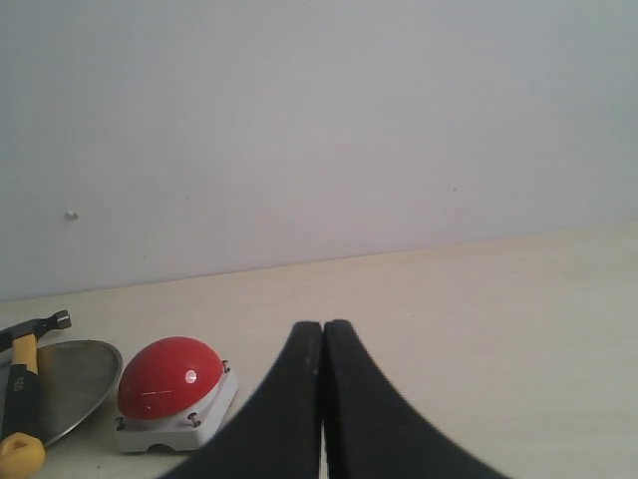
Q: Quick one: is the button under 20 centimeters wide?
A: Yes
